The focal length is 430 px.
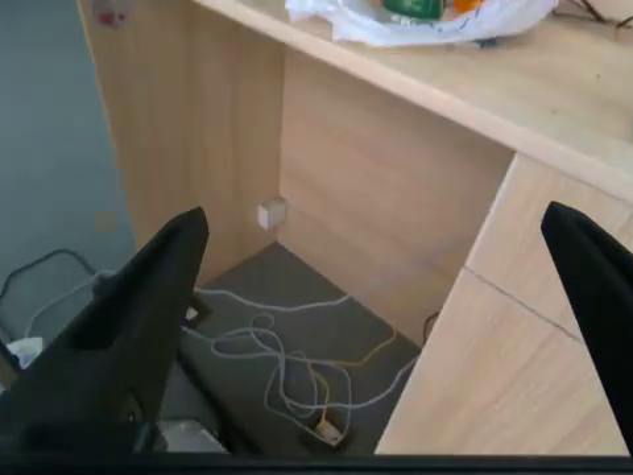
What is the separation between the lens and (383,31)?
391mm

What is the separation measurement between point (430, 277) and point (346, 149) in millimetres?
405

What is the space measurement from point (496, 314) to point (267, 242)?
4.069 feet

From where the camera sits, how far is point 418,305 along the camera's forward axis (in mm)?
1224

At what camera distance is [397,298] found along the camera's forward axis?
127.9 cm

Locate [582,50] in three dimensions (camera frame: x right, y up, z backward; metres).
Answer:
(0.302, 0.213, -0.468)

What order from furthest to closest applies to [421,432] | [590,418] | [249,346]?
[249,346]
[421,432]
[590,418]

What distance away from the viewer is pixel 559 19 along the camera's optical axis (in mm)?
566

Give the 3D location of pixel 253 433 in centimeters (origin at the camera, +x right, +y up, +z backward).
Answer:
(-16.1, -51.3, -115.0)

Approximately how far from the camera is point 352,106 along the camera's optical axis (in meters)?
1.035

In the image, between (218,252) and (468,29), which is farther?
(218,252)

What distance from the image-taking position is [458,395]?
1.571 ft

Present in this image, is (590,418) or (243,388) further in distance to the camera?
(243,388)

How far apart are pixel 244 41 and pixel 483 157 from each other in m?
0.632

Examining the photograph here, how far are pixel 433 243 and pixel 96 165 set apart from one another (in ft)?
4.454

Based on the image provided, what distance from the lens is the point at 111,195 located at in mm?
1706

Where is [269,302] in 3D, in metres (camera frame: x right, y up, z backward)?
(-0.147, -0.211, -1.424)

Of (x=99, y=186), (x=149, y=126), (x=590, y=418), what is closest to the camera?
(x=590, y=418)

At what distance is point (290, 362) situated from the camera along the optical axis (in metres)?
1.281

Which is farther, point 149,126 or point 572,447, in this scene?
point 149,126

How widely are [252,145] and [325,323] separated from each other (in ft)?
1.922

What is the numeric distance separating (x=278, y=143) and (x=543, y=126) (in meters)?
1.067

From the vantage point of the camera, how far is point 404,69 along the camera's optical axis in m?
0.363
